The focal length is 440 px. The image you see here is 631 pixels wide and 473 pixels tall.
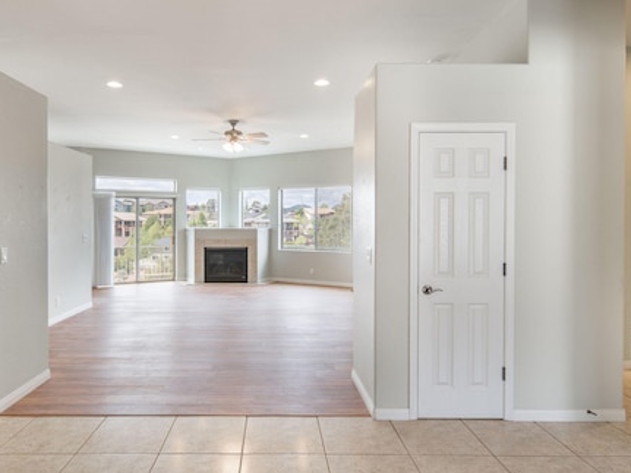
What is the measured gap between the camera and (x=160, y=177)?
10.2 meters

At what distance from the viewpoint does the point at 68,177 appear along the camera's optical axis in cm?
644

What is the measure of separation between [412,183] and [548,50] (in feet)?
4.56

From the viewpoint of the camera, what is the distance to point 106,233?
9.31m

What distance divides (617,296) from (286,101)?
14.4ft

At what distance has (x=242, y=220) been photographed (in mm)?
11220

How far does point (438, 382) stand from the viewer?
11.1 ft

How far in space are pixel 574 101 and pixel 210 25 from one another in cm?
288

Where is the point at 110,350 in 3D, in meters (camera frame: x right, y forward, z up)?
(-2.31, 4.82, -1.28)

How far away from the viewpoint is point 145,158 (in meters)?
10.0

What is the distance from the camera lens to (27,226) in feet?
11.9

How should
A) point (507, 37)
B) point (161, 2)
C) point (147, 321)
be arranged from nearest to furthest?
point (161, 2) → point (507, 37) → point (147, 321)

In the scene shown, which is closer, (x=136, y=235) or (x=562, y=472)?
(x=562, y=472)

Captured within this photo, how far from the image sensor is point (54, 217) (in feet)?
19.8

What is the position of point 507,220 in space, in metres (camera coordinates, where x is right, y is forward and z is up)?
(1.38, 3.38, 0.12)

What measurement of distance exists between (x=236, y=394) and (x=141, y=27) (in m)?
3.20

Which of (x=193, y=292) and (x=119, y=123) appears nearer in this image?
(x=119, y=123)

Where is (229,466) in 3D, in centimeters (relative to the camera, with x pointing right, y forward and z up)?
(-52, 263, -137)

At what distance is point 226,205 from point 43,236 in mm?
7345

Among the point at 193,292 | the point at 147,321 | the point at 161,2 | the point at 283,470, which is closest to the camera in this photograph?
the point at 283,470

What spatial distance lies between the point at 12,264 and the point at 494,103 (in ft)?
12.9

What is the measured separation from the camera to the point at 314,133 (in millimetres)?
8451

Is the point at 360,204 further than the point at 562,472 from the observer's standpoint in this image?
Yes
